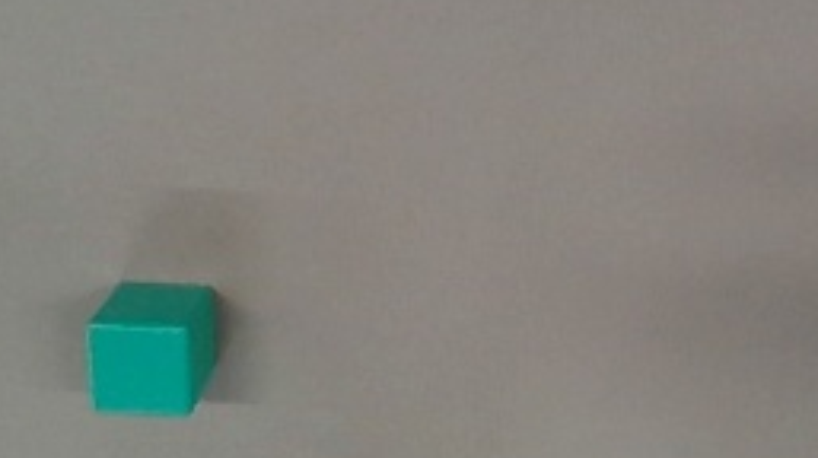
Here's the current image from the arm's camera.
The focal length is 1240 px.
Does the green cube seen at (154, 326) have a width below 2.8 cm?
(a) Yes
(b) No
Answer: b
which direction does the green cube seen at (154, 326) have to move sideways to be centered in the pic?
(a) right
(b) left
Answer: a
